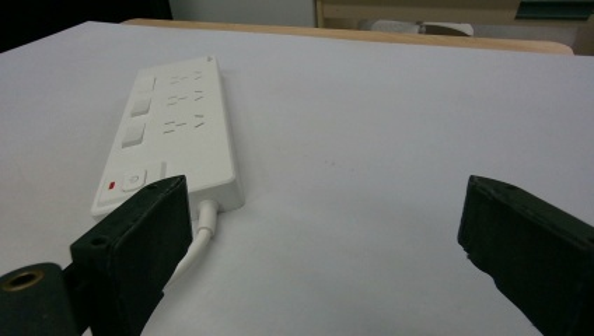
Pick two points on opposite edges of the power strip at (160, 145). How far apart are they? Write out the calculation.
Physical size ≈ 8.6 cm
Edges: (109, 155), (228, 132)
Size in pixels = √((228 − 109)² + (155 − 132)²) = 121 px
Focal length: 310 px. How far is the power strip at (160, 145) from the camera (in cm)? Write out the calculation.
Distance = focal length × physical size ÷ size in pixels = 310 × 8.6 ÷ 121 = 22.0 cm
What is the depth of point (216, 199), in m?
0.19
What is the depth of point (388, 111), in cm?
26.2
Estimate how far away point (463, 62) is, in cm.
32.0
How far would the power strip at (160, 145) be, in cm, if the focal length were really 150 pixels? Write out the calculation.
Distance = focal length × physical size ÷ size in pixels = 150 × 8.6 ÷ 121 = 10.7 cm
